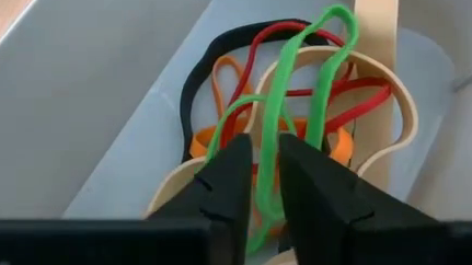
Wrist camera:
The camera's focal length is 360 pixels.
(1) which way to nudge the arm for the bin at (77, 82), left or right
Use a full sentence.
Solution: For alignment with the bin at (77, 82), the direction of travel is left.
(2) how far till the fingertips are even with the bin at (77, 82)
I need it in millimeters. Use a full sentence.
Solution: Counting only the direction the gripper points, the bin at (77, 82) is ahead of the jaw tips by 31 millimetres.
